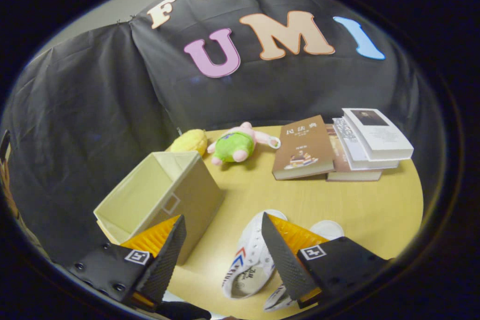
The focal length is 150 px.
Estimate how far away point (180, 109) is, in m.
0.944
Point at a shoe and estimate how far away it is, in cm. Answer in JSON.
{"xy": [326, 228], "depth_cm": 19.7}
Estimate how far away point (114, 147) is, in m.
0.720
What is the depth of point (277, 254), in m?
0.086
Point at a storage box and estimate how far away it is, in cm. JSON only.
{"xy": [180, 186], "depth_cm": 27.9}
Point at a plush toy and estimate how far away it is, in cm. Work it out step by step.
Position in the image: (232, 148)
Endpoints: (211, 153), (265, 133)
Size in pixels = √((265 − 211)² + (153 − 133)²) = 58 px
Real size ≈ 19.3 cm
Distance = focal length × real size / size in pixels = 150 × 19.3 / 58 = 49.9 cm
